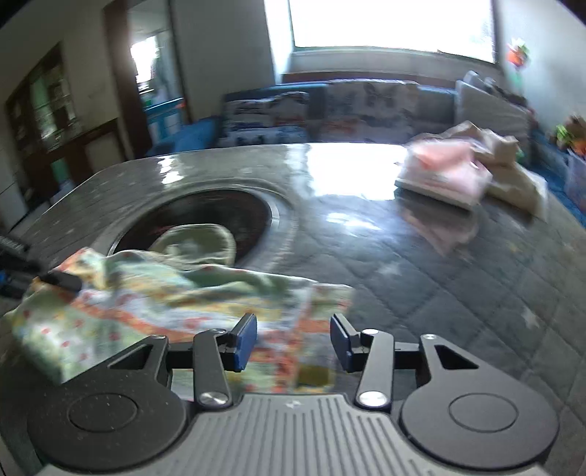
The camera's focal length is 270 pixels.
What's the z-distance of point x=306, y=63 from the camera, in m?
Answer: around 2.07 m
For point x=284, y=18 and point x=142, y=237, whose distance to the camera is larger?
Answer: point x=284, y=18
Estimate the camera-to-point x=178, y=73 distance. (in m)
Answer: around 1.79 m
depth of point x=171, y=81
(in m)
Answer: around 3.31 m
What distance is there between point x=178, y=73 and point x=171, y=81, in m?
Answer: around 2.11 m
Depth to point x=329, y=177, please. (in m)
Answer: around 0.40 m
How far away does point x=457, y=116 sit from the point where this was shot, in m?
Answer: around 1.39 m
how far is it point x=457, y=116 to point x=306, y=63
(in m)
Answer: around 1.45 m
